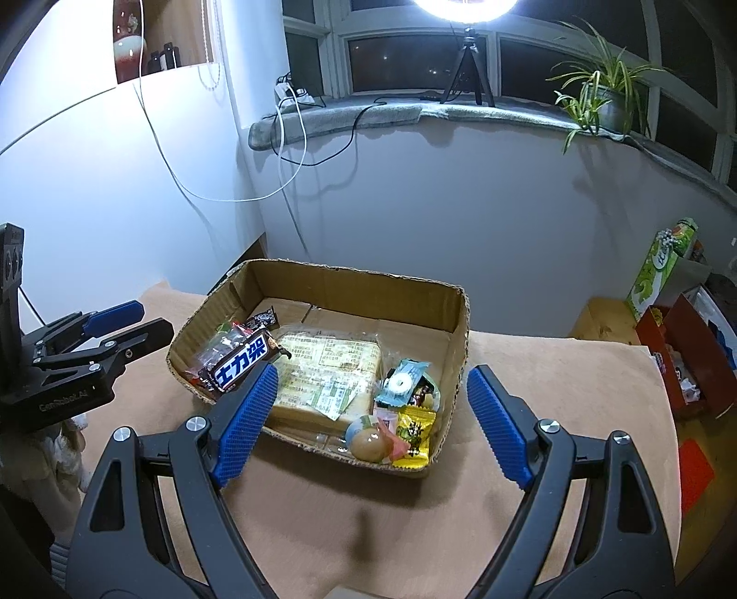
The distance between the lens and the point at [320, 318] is 12.6 inches.
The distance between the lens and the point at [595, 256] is 21.7 inches.
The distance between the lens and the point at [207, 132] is 19.6 inches.
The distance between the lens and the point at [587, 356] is 9.6 inches.
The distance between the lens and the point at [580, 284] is 24.1 inches.
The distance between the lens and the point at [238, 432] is 2.9 inches.
